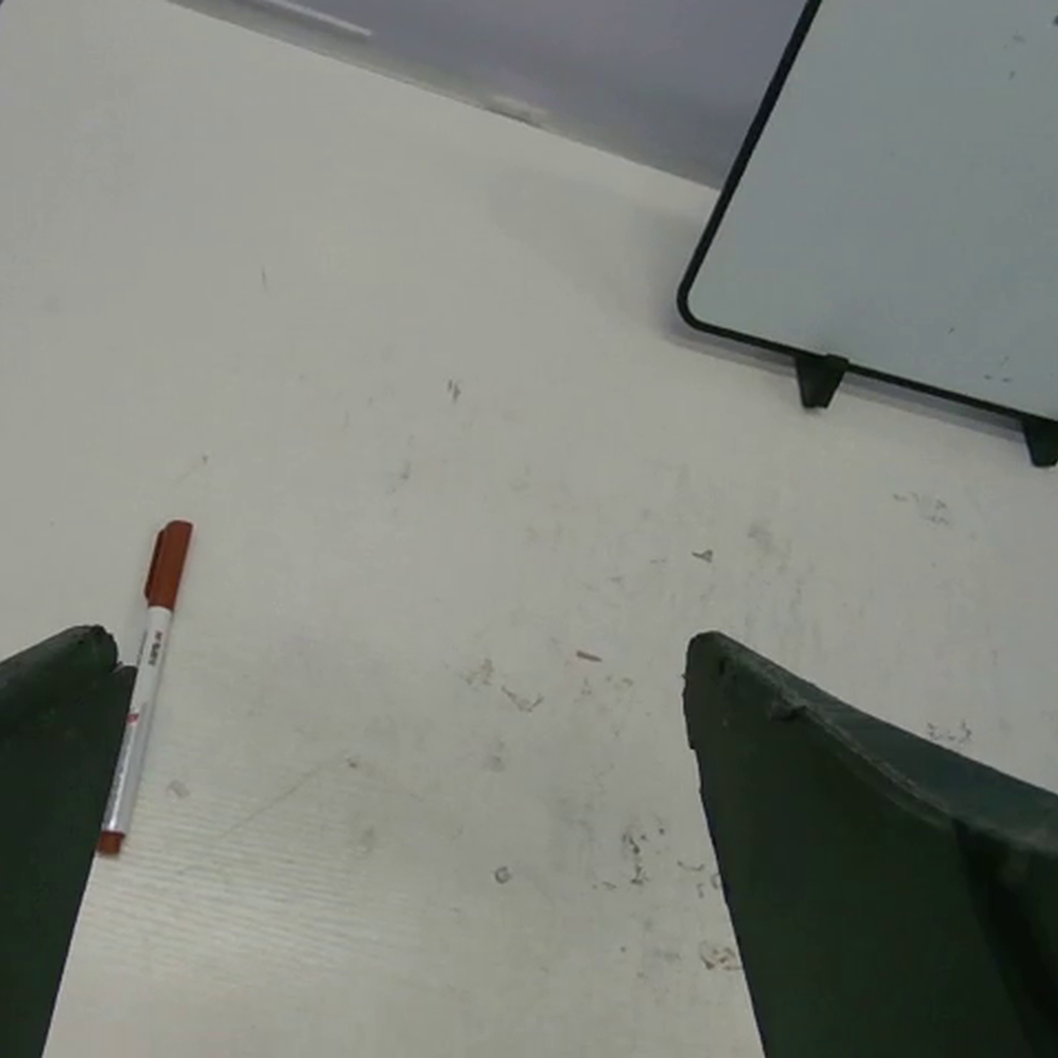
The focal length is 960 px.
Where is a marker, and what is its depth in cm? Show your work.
Location: (173, 541)
Edge pixels: (107, 855), (176, 520)
Size in pixels = sqrt((176 - 107)^2 + (855 - 520)^2) = 342 px
Physical size ≈ 14.1 cm
Distance = focal length * physical size / size in pixels = 960 * 14.1 / 342 = 39.6 cm
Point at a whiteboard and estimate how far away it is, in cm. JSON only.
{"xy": [1030, 177], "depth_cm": 48.1}
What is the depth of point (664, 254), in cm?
58.9
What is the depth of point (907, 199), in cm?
49.0
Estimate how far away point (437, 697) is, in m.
0.42
